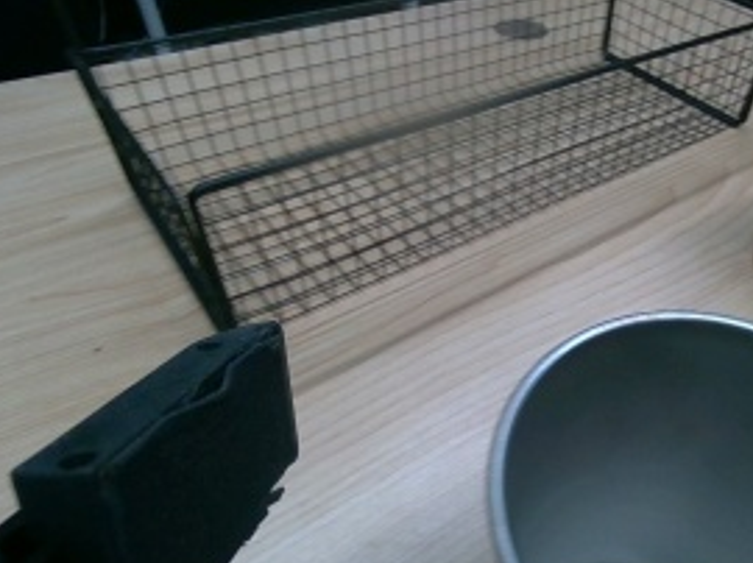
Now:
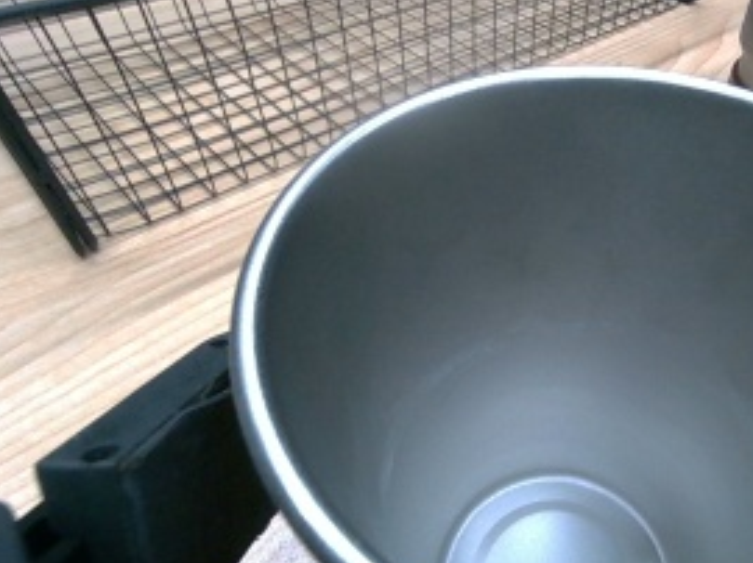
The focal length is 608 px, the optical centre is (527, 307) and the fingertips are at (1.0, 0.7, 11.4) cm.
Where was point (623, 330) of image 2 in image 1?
[690, 473]
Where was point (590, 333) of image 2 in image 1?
[664, 473]
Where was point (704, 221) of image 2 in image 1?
out of view
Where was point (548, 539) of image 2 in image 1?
out of view
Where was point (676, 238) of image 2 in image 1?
[735, 419]
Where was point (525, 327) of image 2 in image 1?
[617, 465]
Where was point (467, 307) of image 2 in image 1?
[581, 456]
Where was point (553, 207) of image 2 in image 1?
[651, 393]
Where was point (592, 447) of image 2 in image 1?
[656, 554]
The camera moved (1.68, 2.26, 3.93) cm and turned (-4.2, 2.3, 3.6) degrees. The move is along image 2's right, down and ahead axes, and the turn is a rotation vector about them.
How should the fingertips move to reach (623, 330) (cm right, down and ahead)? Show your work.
Same point in image 1: (690, 473)
Lens distortion: small
Corrected for the turn = (690, 473) rotated by (4.2, -2.3, -3.6) degrees = (670, 415)
Disparity in y = 415 - 330 = 85 px
Pixels from centre = 415 - 307 = 108 px
Depth = (focal length · move down - pixels from centre · move ahead) / disparity = (608 · 2.26 - 108 · 3.93) / 85 = (1374.08 - 424.44) / 85 = 949.64 / 85 = 11.2 cm
Right of the camera = (x - centre x) · depth / focal length = (623 - 527) · 11.2 / 608 = 1.8 cm
Down from the camera = (y - centre y) · depth / focal length = (330 - 307) · 11.2 / 608 = 0.4 cm
Offset = (right, down, depth) - fingertips = (1.8, 0.4, 11.2) - (1.0, 0.7, 11.4) = (0.8, -0.3, -0.2) cm
Would closing now pinch that exact spot? yes
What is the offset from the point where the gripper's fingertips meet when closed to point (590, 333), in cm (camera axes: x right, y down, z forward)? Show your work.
Same point in image 1: (664, 473)
Lens distortion: small
Corrected for the turn = (664, 473) rotated by (4.2, -2.3, -3.6) degrees = (645, 417)
Disparity in y = 417 - 333 = 84 px
Pixels from centre = 417 - 307 = 110 px
Depth = (focal length · move down - pixels from centre · move ahead) / disparity = (608 · 2.26 - 110 · 3.93) / 84 = (1374.08 - 432.3) / 84 = 941.78 / 84 = 11.2 cm
Right of the camera = (x - centre x) · depth / focal length = (590 - 527) · 11.2 / 608 = 1.2 cm
Down from the camera = (y - centre y) · depth / focal length = (333 - 307) · 11.2 / 608 = 0.5 cm
Offset = (right, down, depth) - fingertips = (1.2, 0.5, 11.2) - (1.0, 0.7, 11.4) = (0.2, -0.2, -0.2) cm
Would closing now pinch that exact spot? yes
